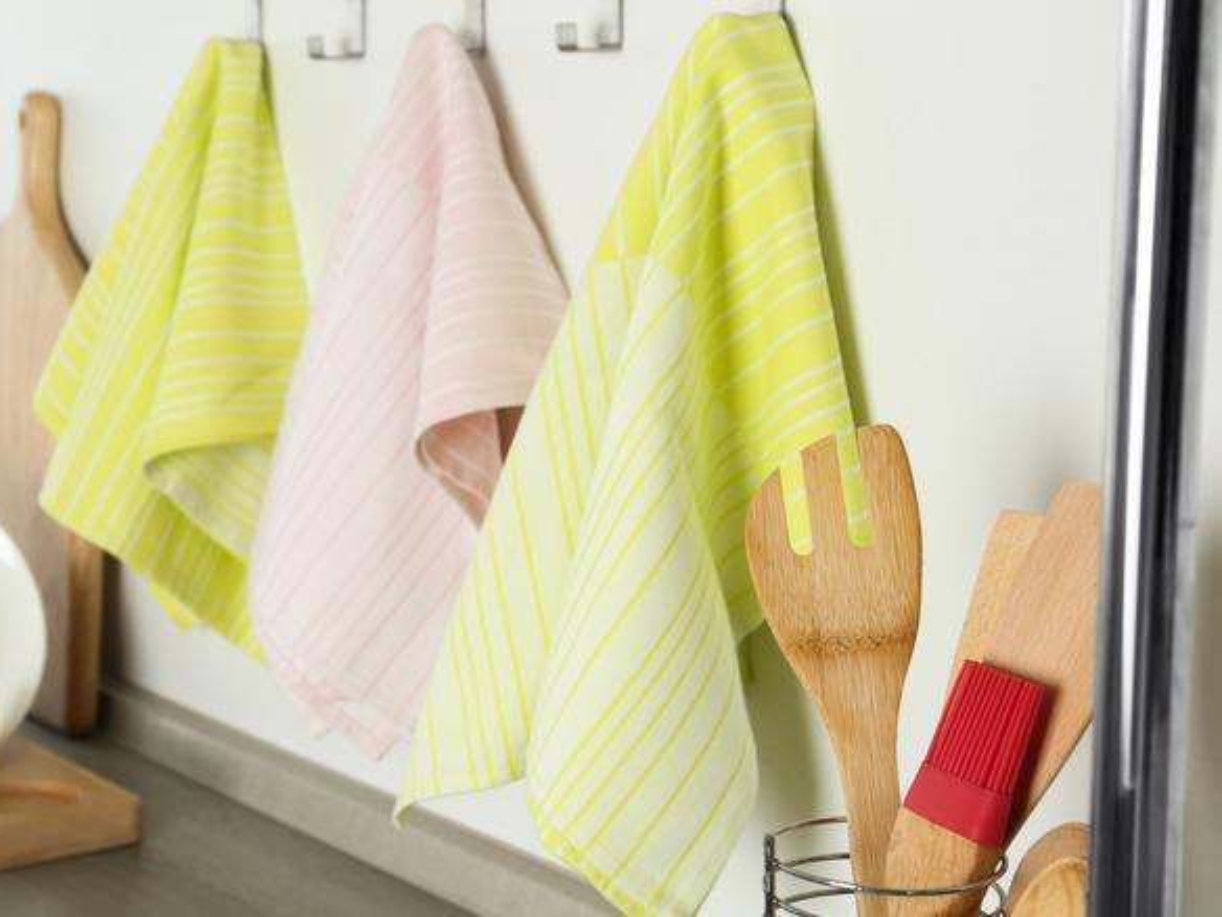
1. Depth estimate for the pink striped dish towel @ (400, 403), please. Measure in feet. Roughly is fine.
5
